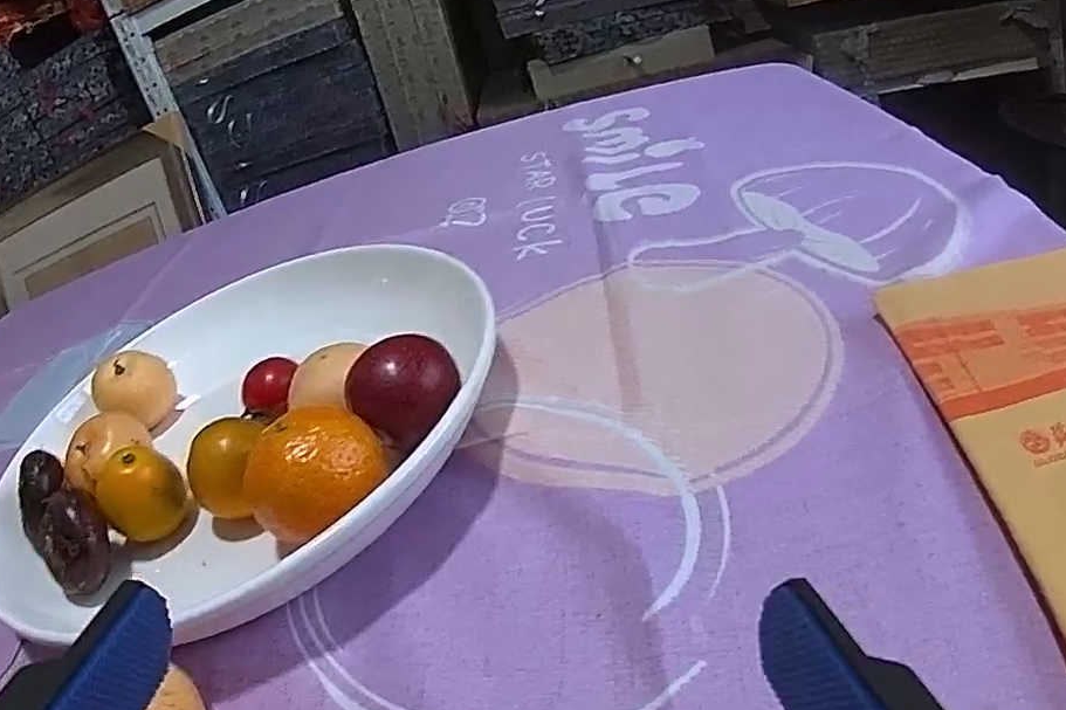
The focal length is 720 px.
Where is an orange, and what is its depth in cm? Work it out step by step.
Position in the image: (314, 464)
Edges: (253, 510), (367, 424)
Size in the image = sqrt((367 - 253)^2 + (510 - 424)^2) = 143 px
Real size ≈ 4.7 cm
Depth = focal length * real size / size in the image = 720 * 4.7 / 143 = 23.7 cm
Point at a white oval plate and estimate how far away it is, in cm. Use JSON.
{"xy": [224, 332], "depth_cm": 39.2}
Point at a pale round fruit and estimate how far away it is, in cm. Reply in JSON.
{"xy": [132, 380], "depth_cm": 33.4}
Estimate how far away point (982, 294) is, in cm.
23.1
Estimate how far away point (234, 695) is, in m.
0.208
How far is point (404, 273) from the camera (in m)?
0.352
